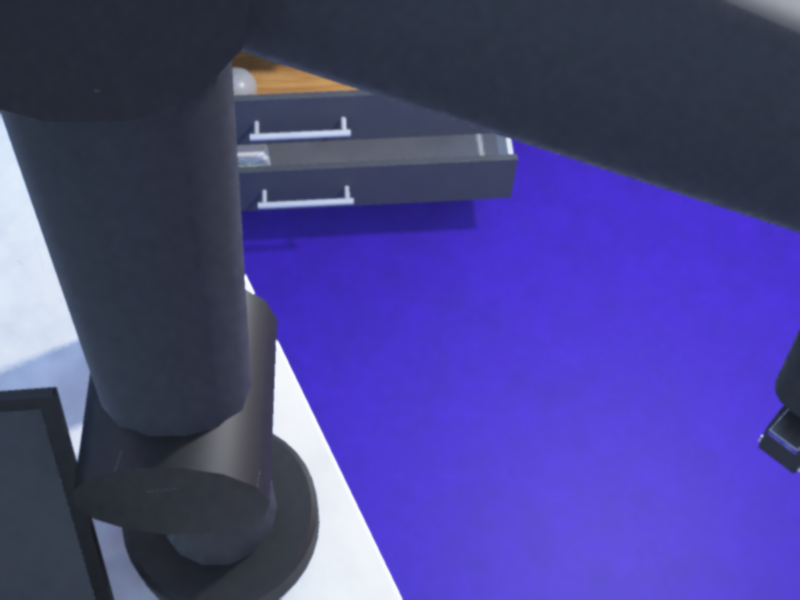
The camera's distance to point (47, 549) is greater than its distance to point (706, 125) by 0.31 metres.
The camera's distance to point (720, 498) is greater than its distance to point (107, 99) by 1.47 metres.
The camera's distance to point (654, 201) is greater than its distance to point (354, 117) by 0.34 metres.
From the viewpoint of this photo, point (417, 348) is 1.89 metres away.
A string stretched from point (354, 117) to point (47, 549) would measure 1.17 metres.
